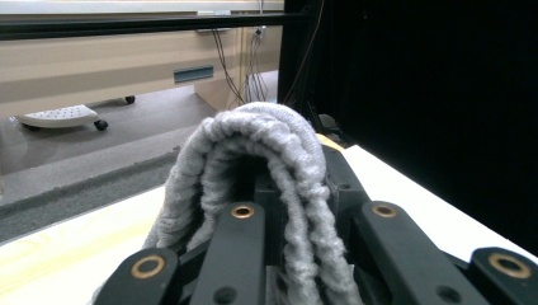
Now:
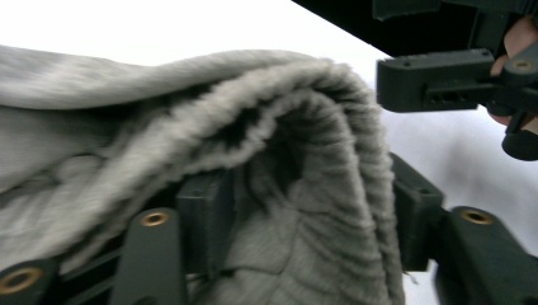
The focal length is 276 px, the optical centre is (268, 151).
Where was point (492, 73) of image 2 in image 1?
out of view
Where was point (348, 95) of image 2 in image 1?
moved
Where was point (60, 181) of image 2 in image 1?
out of view
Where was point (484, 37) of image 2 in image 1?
out of view
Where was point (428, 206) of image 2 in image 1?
on the gripper
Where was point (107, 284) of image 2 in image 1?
on the gripper
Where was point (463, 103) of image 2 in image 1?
moved
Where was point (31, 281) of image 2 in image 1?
on the gripper
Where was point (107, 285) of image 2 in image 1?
on the gripper
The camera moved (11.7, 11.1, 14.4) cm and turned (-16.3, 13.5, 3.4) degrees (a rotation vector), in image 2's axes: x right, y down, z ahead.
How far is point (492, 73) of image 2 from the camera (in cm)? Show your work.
In image 1: out of view, so can't triangulate
Depth by eye ≈ 9.9 cm
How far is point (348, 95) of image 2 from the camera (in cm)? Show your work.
In image 1: it moved, so can't triangulate
Depth by eye ≈ 6.9 cm
